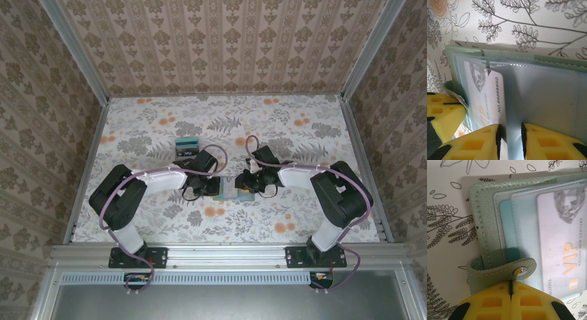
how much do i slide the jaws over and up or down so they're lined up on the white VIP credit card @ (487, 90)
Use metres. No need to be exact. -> Left 0.02 m, up 0.02 m
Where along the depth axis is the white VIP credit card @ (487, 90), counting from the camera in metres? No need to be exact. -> 0.10 m
